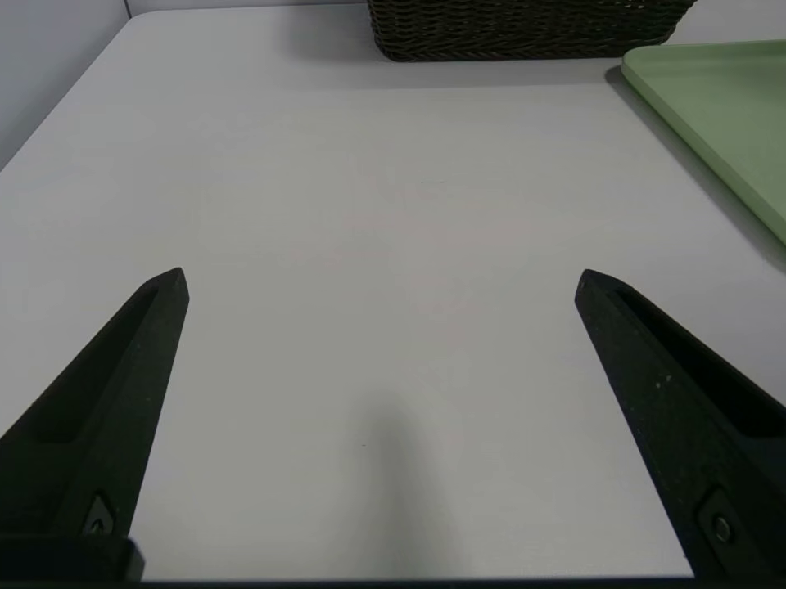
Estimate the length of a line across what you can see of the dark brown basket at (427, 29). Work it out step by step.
Actual size ≈ 23.5 cm
Edge pixels: (374, 30), (672, 30)
Size in the image = 672 − 374 = 298 px
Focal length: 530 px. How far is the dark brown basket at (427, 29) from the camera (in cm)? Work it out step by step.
Distance = focal length × actual size ÷ size in the image = 530 × 23.5 ÷ 298 = 41.8 cm
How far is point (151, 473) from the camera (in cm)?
18.7
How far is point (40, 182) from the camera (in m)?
0.328
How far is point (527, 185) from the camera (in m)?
0.305
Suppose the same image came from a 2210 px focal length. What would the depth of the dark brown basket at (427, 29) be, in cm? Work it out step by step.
Distance = focal length × actual size ÷ size in the image = 2210 × 23.5 ÷ 298 = 174.3 cm
